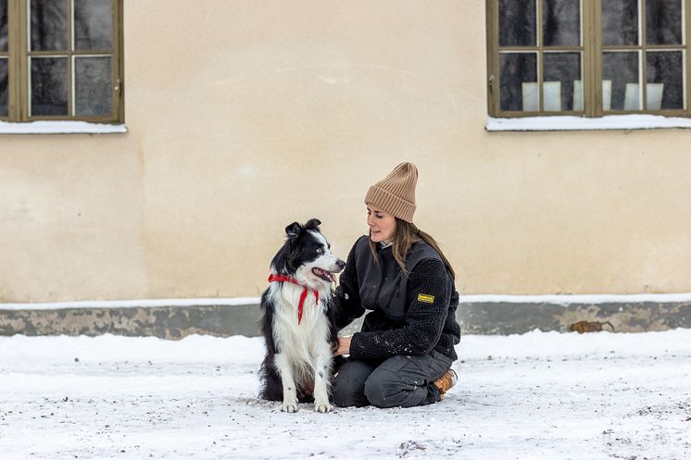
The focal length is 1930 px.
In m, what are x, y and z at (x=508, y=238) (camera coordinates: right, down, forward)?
(1.33, 0.07, 15.76)

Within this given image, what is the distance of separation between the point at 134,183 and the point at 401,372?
5846mm

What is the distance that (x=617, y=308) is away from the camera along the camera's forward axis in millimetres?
15658

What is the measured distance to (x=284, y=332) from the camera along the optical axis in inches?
409

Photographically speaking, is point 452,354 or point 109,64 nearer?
point 452,354

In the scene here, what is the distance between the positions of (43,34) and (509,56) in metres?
3.91

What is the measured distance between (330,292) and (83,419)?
154cm

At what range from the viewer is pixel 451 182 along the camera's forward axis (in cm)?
1574

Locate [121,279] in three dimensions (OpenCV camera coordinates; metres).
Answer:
(-1.82, 0.40, 15.73)

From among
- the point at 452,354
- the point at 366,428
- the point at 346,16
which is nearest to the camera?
the point at 366,428

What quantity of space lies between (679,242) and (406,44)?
277 cm

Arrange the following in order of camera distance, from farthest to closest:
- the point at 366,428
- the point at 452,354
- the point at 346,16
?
1. the point at 346,16
2. the point at 452,354
3. the point at 366,428

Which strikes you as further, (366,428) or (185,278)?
(185,278)

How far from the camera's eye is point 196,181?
1573 cm

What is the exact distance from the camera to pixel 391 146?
619 inches

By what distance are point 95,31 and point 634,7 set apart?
14.8 feet

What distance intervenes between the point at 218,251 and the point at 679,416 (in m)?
6.76

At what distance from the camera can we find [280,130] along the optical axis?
620 inches

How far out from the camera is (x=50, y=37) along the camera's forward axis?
1617 centimetres

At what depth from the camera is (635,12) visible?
53.0ft

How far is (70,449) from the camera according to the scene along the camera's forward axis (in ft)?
28.3

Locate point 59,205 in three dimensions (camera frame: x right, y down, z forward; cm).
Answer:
(-234, -20, 1577)
